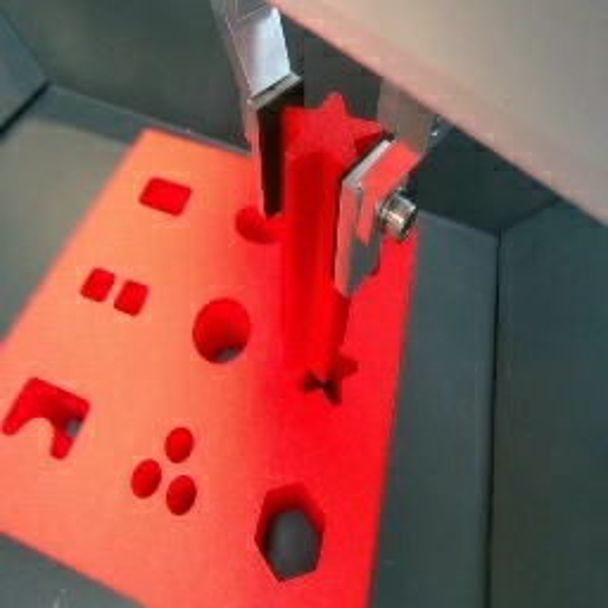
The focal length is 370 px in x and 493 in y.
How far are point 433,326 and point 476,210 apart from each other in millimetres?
99

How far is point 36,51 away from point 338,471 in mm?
457

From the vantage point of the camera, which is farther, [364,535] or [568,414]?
[568,414]

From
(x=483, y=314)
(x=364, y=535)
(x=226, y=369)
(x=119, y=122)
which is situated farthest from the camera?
(x=119, y=122)

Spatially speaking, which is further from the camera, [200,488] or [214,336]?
[214,336]

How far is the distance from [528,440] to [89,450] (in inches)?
10.31

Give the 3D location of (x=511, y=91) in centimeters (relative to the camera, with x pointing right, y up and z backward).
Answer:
(3.6, 2.7, -6.2)

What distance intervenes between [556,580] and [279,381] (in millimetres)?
166

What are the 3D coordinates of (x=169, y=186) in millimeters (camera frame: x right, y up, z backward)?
(-98, 68, -285)

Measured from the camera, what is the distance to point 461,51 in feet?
0.210

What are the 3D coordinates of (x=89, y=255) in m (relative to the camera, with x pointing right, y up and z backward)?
(-0.141, 0.025, -0.250)

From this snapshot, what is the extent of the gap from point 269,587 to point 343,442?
65 millimetres

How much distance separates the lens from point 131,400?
0.208 metres

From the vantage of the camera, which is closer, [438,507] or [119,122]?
[438,507]

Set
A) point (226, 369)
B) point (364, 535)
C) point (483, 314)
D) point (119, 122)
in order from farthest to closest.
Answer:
point (119, 122) → point (483, 314) → point (226, 369) → point (364, 535)

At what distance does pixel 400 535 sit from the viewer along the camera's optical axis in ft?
0.755

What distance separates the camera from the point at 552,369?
0.803 feet

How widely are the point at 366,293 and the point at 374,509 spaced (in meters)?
0.102

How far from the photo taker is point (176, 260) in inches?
9.90

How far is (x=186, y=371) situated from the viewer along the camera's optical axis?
0.217m

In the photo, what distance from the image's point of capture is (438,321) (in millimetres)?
298

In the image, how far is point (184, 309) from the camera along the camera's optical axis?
235 millimetres

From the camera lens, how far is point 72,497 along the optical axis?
7.30 inches
